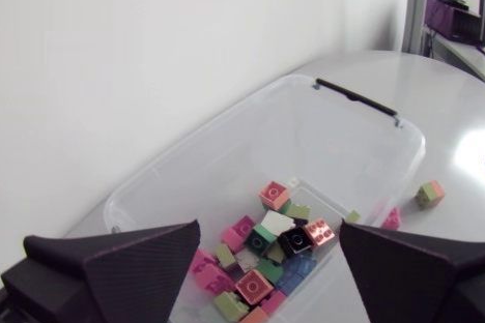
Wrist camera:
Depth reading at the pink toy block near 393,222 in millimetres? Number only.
301

